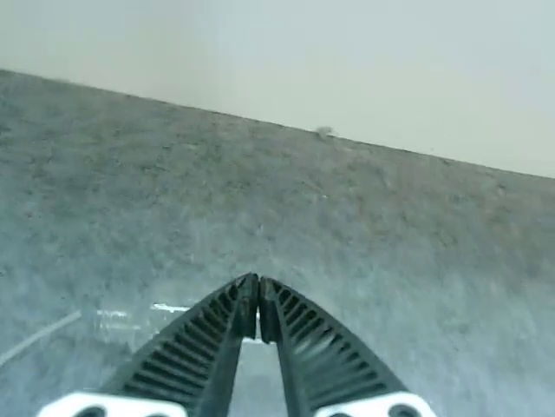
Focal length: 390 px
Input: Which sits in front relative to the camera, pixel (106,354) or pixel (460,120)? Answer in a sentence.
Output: Comparing how far pixel (106,354) and pixel (460,120) are from the camera, the nearer is pixel (106,354).
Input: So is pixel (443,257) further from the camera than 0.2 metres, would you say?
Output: Yep
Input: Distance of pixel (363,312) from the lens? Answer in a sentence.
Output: Measured from the camera, pixel (363,312) is 0.229 metres away.
